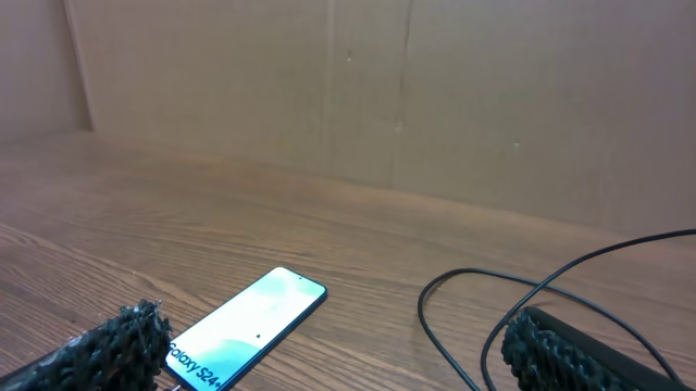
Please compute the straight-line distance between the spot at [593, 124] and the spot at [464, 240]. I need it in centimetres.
approximately 25.5 cm
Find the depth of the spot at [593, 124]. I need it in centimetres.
approximately 50.8 cm
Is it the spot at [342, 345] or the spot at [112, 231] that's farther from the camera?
the spot at [112, 231]
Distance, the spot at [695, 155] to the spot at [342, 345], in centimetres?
approximately 54.0 cm
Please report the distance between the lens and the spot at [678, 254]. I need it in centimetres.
approximately 48.4 cm
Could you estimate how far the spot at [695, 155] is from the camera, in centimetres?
approximately 47.8 cm
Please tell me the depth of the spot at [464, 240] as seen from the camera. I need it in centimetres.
approximately 49.8 cm
